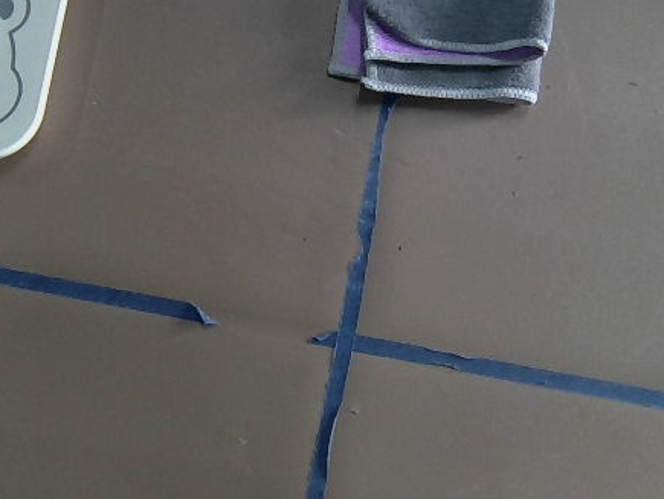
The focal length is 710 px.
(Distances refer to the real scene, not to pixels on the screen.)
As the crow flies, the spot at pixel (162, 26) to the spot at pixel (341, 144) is thirteen centimetres.
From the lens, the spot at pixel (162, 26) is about forty-one centimetres away.
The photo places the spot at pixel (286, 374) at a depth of forty centimetres.
